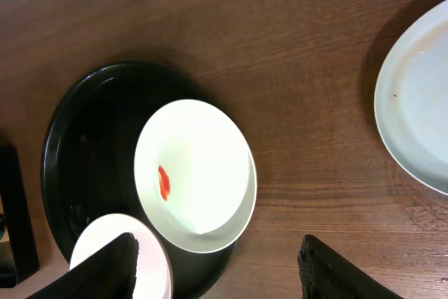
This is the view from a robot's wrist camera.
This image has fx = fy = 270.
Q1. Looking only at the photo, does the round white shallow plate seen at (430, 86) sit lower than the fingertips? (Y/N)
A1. N.

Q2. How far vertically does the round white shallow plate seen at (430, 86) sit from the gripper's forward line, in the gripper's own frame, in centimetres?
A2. Target offset 1.9 centimetres up.

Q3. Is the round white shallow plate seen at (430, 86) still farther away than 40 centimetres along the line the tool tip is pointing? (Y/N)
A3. N

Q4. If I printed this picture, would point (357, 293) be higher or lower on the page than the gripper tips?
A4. In the picture, point (357, 293) appears lower than the gripper tips.

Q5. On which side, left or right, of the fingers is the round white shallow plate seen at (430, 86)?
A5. Pretty sure it's right.

